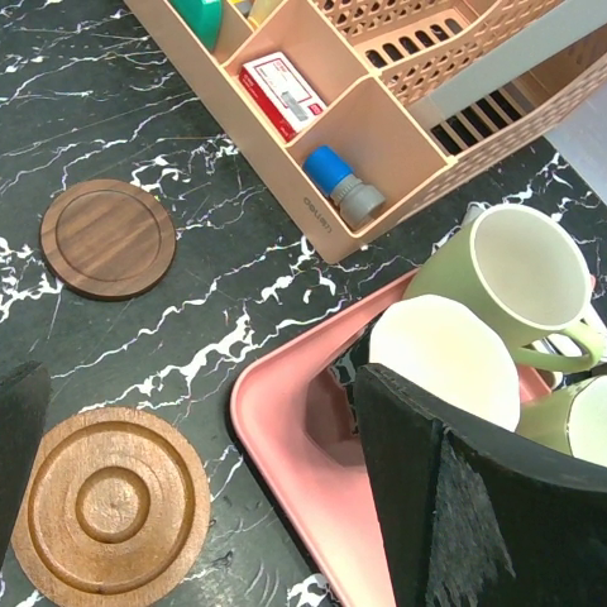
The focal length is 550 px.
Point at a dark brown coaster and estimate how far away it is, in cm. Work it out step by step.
Position in the image: (105, 228)
Endpoints: (41, 239), (175, 239)
Apparent size = 175 − 41 = 134 px
Actual size ≈ 8.7 cm
Distance = focal length × actual size / apparent size = 550 × 8.7 / 134 = 35.7 cm
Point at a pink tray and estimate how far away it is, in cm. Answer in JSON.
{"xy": [291, 416], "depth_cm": 35.2}
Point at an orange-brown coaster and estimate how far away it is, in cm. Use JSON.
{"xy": [116, 505], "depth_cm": 30.6}
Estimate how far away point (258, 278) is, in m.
0.389
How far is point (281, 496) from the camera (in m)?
0.323
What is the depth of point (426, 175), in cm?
36.8
